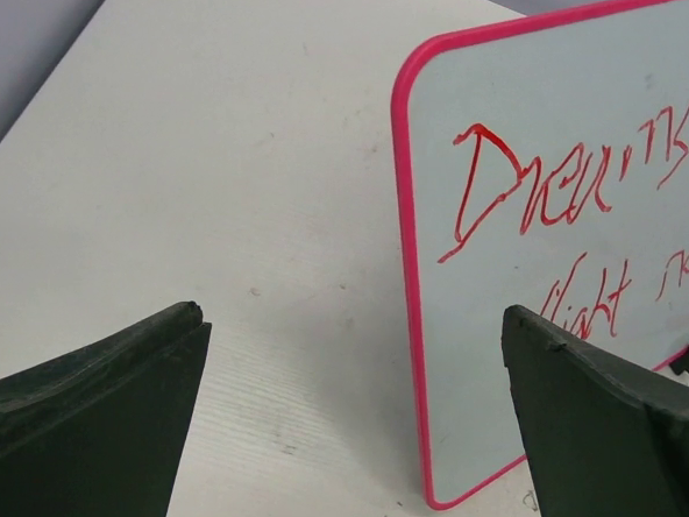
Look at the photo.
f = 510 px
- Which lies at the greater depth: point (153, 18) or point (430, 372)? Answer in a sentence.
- When point (153, 18) and point (430, 372) are compared by camera distance, the farther is point (153, 18).
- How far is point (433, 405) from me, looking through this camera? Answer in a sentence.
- Measured from the camera, point (433, 405) is 285 mm away.
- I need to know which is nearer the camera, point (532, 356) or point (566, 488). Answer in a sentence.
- Of point (532, 356) and point (566, 488), the shallower in depth is point (566, 488).
